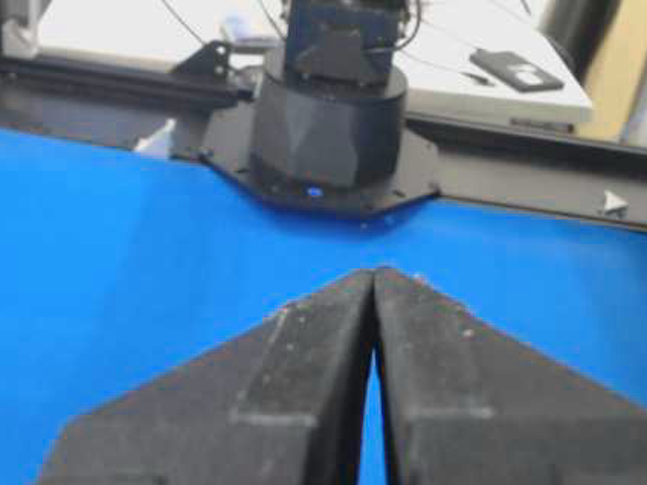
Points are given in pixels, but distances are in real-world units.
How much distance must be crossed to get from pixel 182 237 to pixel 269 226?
2.57 inches

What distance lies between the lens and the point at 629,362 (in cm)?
64.4

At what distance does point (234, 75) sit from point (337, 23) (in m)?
0.304

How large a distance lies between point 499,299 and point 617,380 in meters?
0.101

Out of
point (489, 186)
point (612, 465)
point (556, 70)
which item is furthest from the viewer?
point (556, 70)

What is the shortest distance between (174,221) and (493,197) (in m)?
0.270

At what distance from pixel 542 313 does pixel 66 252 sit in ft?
1.053

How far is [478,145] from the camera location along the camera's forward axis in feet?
2.933

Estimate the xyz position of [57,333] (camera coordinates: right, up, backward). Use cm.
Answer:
(-15.4, -5.3, -58.3)

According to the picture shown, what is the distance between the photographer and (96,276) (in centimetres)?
63.6

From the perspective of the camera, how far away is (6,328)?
0.581m

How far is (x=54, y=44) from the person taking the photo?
0.964 meters

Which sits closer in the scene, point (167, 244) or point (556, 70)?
point (167, 244)

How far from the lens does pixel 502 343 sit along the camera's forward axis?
104mm

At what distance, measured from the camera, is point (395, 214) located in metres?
0.757

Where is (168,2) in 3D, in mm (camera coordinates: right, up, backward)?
(-171, 266, -1114)

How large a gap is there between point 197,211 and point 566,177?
1.117ft

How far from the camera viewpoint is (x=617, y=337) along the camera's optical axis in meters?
0.664

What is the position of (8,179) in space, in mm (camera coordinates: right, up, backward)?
(-224, 45, -722)

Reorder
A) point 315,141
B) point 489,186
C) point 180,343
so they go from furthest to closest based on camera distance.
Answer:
1. point 489,186
2. point 315,141
3. point 180,343

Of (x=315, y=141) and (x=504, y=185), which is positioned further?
(x=504, y=185)

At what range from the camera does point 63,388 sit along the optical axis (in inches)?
21.44
